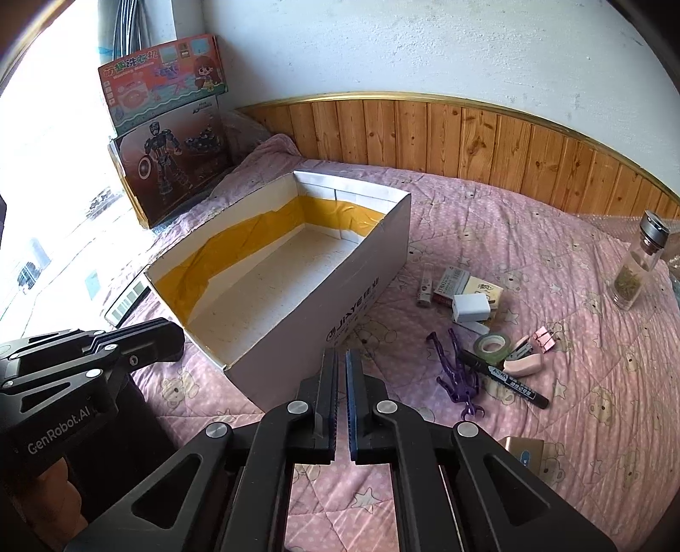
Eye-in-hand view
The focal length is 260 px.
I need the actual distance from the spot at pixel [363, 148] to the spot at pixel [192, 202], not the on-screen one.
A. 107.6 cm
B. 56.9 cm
B. 56.9 cm

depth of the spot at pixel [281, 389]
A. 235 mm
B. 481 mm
A. 235 mm

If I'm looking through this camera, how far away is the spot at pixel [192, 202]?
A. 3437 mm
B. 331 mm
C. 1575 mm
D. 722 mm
D. 722 mm

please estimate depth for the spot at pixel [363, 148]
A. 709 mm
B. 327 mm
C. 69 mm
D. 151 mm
A. 709 mm

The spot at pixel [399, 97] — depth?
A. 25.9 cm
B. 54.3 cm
B. 54.3 cm

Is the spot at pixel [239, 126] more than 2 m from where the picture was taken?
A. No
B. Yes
A. No

